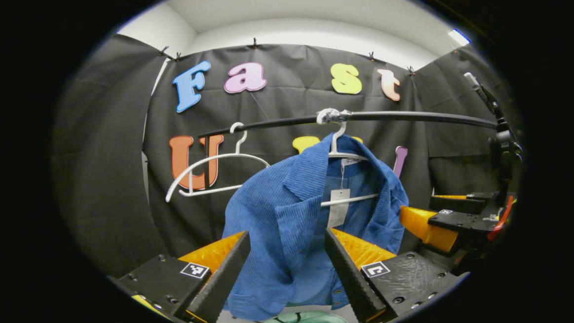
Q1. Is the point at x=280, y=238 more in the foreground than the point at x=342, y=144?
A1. Yes.

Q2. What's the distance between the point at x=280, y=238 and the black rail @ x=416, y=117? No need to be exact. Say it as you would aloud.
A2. Thirty-one centimetres.

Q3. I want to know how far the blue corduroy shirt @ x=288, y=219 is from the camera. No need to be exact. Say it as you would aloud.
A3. Twenty-one centimetres.

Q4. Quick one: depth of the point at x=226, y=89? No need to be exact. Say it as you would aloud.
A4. Sixty-seven centimetres.

